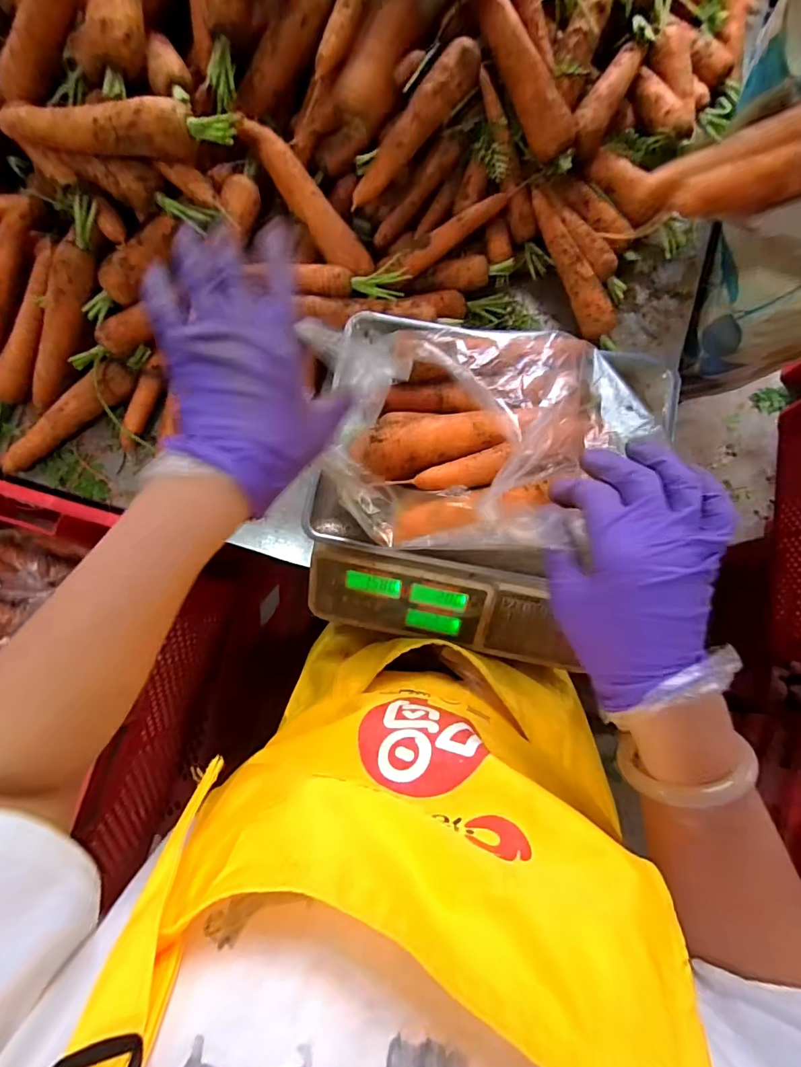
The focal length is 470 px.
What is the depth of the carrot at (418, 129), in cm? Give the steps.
Endpoints: (475, 41), (353, 210)
Actual size ≈ 21.8 cm
Size in pixels = √((475 − 353)² + (210 − 41)²) = 208 px
Depth = focal length × actual size / size in pixels = 470 × 21.8 / 208 = 49.3 cm
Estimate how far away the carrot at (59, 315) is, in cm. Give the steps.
Endpoints: (69, 237), (38, 414)
Actual size ≈ 21.2 cm
Size in pixels = √((69 − 38)² + (414 − 237)²) = 180 px
Depth = focal length × actual size / size in pixels = 470 × 21.2 / 180 = 55.4 cm
